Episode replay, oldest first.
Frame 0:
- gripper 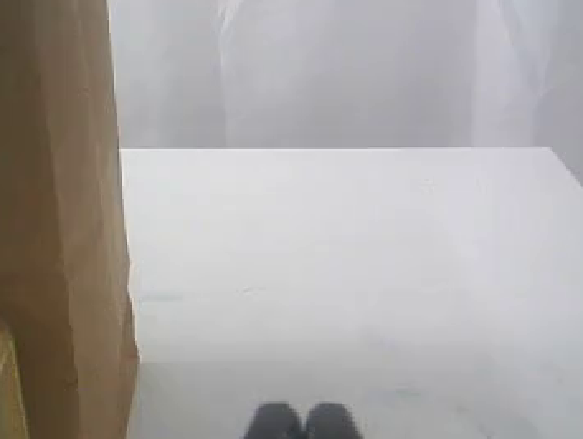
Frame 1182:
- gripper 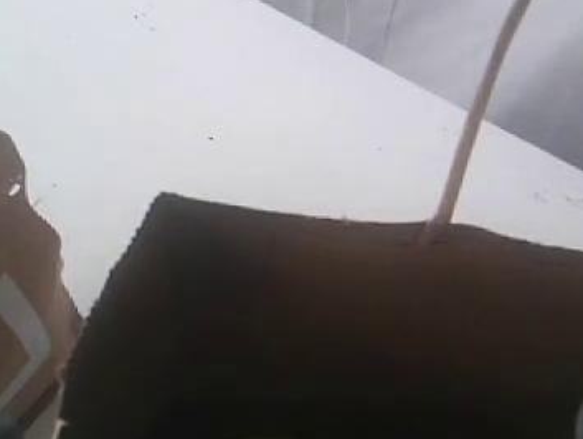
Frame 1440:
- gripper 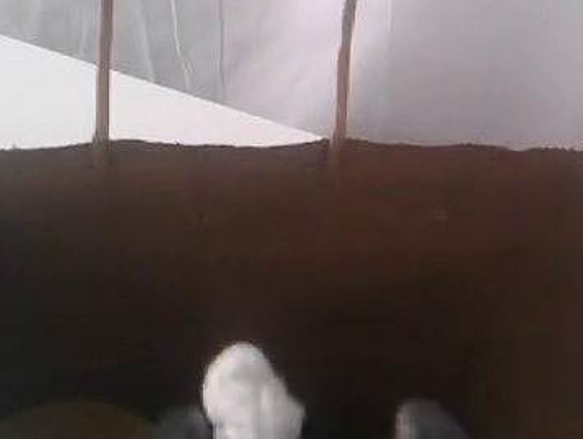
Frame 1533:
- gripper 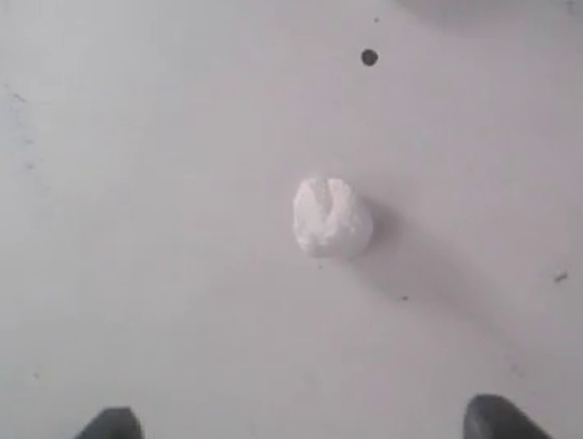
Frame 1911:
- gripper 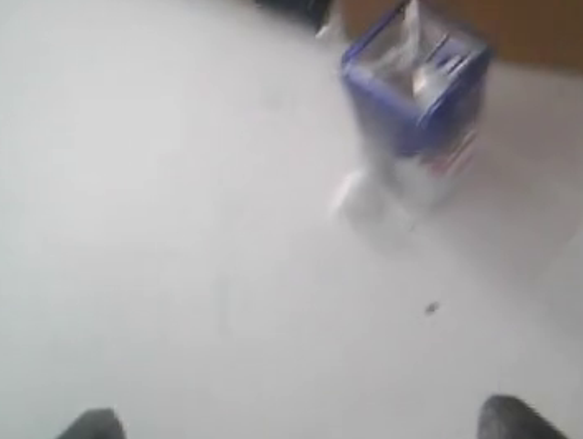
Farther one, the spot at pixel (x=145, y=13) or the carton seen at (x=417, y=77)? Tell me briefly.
Looks like the spot at pixel (x=145, y=13).

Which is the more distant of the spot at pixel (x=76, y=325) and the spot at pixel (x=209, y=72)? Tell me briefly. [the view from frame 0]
That would be the spot at pixel (x=209, y=72).

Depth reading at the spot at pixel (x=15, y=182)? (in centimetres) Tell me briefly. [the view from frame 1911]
42.6 cm or so.

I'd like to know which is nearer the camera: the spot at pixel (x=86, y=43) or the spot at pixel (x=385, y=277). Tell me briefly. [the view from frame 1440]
The closer one is the spot at pixel (x=385, y=277).

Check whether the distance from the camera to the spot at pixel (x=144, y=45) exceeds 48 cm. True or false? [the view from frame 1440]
true

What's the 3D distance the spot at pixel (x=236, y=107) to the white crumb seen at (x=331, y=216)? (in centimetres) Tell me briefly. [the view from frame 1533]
About 4.2 cm.

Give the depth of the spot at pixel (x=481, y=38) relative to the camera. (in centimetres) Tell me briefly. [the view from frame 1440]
61.3 cm, roughly.

